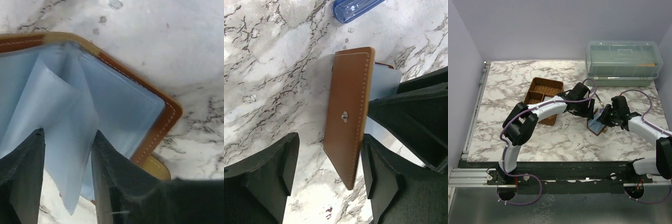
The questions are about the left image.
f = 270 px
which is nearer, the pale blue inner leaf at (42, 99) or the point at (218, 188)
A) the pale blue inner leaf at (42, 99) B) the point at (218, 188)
B) the point at (218, 188)
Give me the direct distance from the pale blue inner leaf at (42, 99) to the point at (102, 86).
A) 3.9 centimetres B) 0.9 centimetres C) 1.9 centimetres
A) 3.9 centimetres
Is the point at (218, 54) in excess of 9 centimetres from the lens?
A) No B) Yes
B) Yes
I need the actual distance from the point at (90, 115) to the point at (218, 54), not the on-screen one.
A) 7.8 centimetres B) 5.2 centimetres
A) 7.8 centimetres
